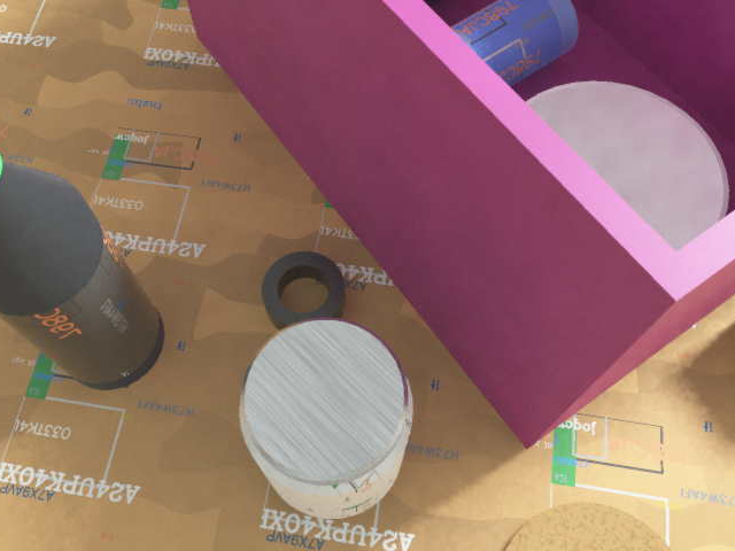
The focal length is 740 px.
1. depth from camera for the bottle located at 37,257
No need to be exact. Answer in a sentence.
The camera is separated from the bottle located at 37,257 by 12 inches.
2. Check whether the distance from the camera to pixel 13,48 is below 40 inches.
yes
3. the depth at the jar located at 326,416? No need to be exact. Answer in a sentence.
The depth at the jar located at 326,416 is 13 inches.
4. Estimate the distance that separates the jar located at 326,416 and pixel 418,423. No need to be exact. Answer in a sentence.
The distance separating the jar located at 326,416 and pixel 418,423 is roughly 5 inches.
